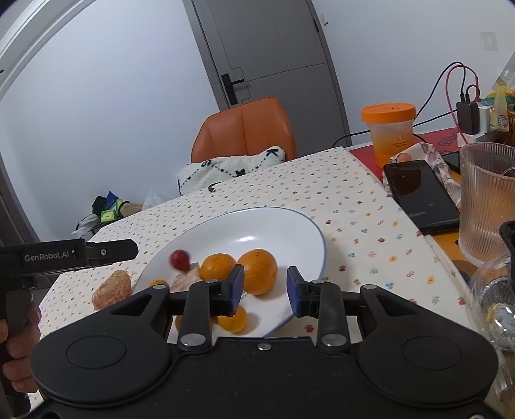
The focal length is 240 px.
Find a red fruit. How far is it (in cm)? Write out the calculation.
Position in the image: (179, 259)
Opposite edges: (179, 249), (179, 270)
Size in pixels = 270 - 249 = 21 px
Real size ~ 2.4 cm
Distance from the camera = focal length * real size / size in pixels = 240 * 2.4 / 21 = 27.4 cm
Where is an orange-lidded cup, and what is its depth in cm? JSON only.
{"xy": [388, 121], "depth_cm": 32.4}
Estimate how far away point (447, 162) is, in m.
0.318
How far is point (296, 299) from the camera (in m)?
0.097
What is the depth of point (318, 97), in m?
1.552
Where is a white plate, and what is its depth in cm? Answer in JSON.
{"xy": [283, 231], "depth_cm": 26.5}
